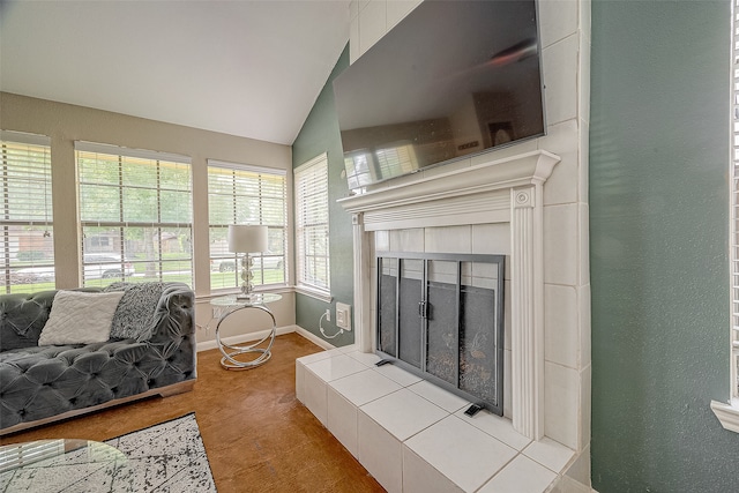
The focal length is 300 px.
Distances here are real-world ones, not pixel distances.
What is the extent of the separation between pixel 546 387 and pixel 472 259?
0.64m

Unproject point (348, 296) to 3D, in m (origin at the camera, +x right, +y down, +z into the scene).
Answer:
(-0.20, 0.46, 2.79)

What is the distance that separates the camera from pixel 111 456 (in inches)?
47.9

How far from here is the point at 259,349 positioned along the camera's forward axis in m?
3.12

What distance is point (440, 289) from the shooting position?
1.77m

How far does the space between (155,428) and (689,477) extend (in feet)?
8.34

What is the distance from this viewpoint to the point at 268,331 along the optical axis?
354 cm

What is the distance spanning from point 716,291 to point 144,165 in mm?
3957

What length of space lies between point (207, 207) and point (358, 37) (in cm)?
222

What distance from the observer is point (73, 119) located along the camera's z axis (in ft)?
8.62

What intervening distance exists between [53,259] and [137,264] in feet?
1.88

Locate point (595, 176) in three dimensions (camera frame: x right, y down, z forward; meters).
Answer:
(0.91, -0.28, 1.23)

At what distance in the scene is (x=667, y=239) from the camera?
1.07 m

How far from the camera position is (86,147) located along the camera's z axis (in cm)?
267

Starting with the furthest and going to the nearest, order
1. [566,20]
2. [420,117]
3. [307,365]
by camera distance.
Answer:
[307,365], [420,117], [566,20]

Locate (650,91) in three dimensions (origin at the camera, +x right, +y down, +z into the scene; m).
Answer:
(1.02, -0.56, 1.10)

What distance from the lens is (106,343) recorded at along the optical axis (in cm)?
218

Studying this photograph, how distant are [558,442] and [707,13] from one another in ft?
5.33

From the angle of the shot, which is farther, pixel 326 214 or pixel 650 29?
pixel 326 214

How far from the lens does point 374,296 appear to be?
2.26 meters

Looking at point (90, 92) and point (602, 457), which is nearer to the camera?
point (602, 457)

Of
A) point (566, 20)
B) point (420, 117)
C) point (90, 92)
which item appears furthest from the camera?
point (90, 92)
